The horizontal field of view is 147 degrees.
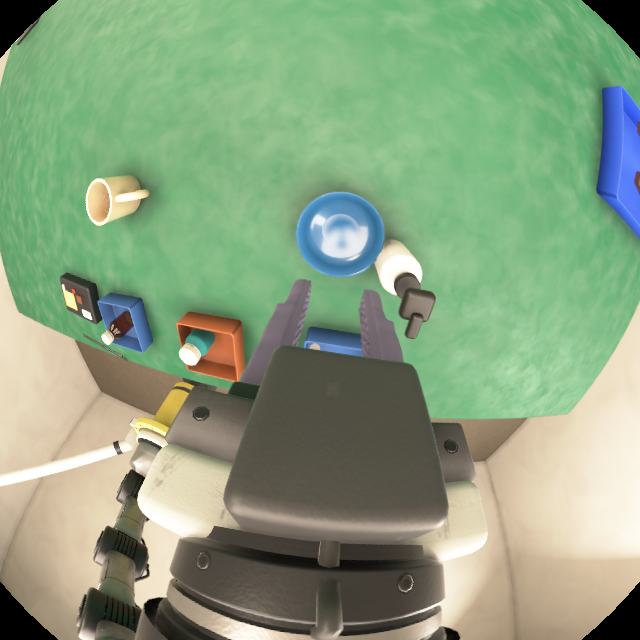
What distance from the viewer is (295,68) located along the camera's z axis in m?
0.18

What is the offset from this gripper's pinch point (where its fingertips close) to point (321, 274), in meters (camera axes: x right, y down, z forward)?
(-0.009, -0.042, 0.149)

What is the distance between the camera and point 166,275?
0.34 m

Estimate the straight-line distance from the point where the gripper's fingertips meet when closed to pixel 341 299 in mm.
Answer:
167

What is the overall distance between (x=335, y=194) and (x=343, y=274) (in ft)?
0.30

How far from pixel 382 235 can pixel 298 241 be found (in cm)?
9.1

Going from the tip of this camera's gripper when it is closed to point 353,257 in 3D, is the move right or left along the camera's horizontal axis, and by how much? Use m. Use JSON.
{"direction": "right", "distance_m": 0.029}

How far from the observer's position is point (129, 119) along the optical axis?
0.665 feet

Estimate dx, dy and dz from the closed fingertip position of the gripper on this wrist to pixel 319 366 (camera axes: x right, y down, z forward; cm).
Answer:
(-1.1, 2.5, -12.1)

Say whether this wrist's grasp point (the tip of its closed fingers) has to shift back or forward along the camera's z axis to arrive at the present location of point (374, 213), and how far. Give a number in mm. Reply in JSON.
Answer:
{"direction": "forward", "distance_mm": 74}

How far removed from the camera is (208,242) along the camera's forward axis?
1.000ft

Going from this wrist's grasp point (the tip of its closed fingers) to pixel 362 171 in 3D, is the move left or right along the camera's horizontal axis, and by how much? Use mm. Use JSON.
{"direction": "right", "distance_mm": 37}

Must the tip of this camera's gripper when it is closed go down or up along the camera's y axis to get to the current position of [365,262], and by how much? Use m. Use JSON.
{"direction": "up", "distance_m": 0.049}

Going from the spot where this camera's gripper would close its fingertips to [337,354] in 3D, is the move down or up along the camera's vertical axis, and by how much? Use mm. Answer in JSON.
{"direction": "down", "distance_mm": 24}

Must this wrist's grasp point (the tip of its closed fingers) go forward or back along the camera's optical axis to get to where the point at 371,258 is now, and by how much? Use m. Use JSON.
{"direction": "forward", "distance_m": 0.102}

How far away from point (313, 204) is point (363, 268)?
8.9 cm

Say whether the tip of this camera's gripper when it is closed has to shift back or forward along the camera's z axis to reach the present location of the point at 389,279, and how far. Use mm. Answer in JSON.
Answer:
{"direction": "forward", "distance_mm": 64}

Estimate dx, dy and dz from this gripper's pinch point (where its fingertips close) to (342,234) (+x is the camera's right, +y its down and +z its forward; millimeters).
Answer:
(16, -84, 113)

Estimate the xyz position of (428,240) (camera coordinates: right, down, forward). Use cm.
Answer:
(13.4, -9.8, 27.8)

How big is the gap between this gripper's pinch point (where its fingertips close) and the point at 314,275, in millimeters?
157
